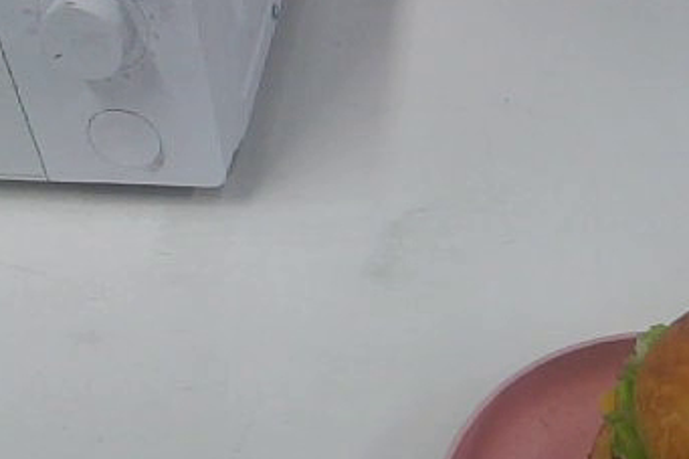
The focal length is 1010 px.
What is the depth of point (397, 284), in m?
0.494
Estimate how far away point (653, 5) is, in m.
0.666
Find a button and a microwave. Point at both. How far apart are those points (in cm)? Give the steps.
Button: pixel (126, 140), depth ~ 49.9 cm
Microwave: pixel (45, 45), depth ~ 44.3 cm
Gap across the image ~ 3.5 cm
Depth gap = 49.9 - 44.3 = 5.6 cm
Straight-line distance = sqrt(gap across the image**2 + depth gap**2) = sqrt(3.5**2 + 5.6**2) = 6.6 cm
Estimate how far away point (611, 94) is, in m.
0.600
